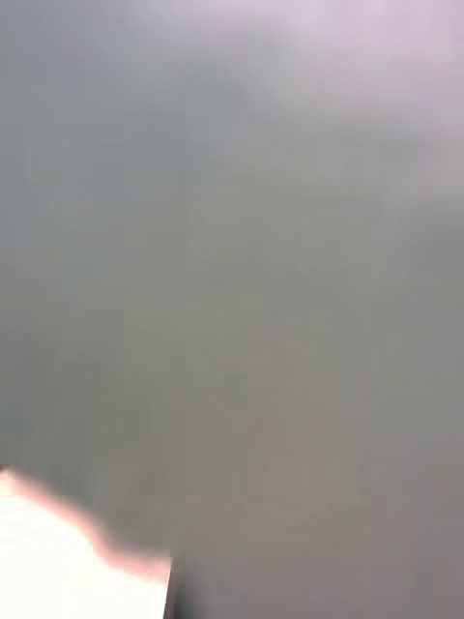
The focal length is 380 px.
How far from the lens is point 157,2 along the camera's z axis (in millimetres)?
214

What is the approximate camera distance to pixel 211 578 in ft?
0.818

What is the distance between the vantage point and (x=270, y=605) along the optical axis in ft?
0.811

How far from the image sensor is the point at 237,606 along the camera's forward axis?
0.249 meters

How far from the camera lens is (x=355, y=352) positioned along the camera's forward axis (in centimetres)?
23.7

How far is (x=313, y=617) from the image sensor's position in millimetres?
246
